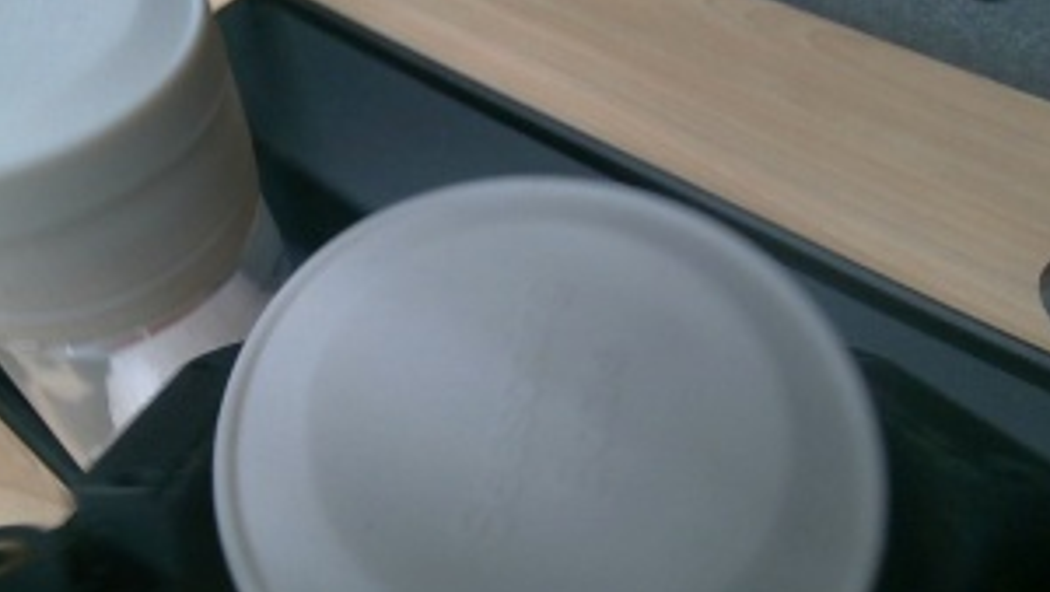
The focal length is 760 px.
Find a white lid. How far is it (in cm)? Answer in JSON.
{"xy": [551, 457], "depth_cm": 6.8}
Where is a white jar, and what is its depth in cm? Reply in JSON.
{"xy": [5, 113], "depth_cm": 9.3}
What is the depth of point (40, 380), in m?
0.132
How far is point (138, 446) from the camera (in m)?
0.075
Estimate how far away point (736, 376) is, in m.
0.071
